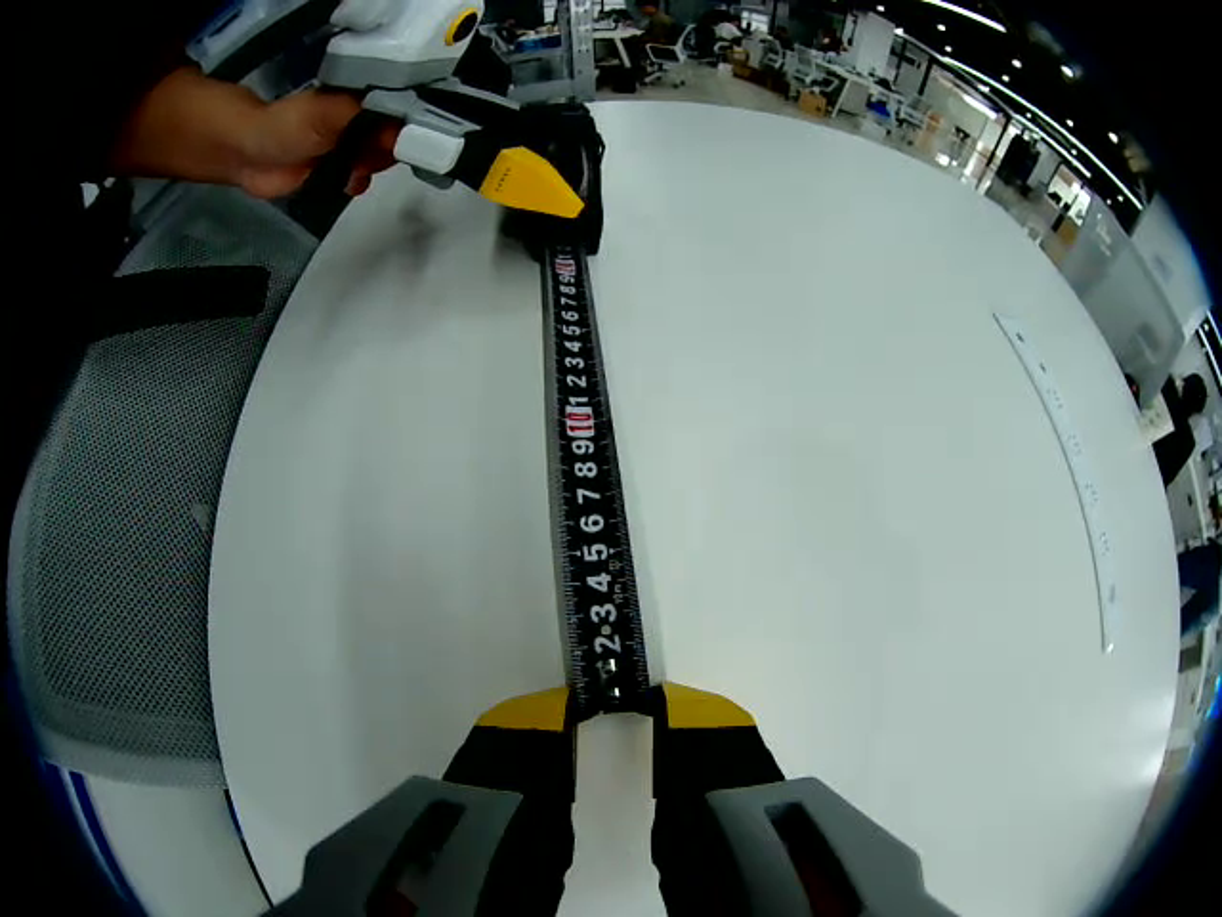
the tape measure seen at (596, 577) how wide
2.2 cm
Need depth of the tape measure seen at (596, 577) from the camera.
11.9 cm
